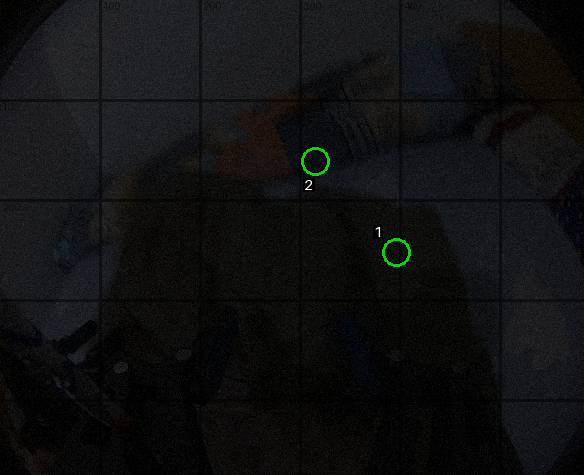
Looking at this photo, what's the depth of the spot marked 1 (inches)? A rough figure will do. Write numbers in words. Seven inches.
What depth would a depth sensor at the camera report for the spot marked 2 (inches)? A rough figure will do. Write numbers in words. Sixteen inches.
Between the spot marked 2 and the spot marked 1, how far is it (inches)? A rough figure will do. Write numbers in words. Eleven inches.
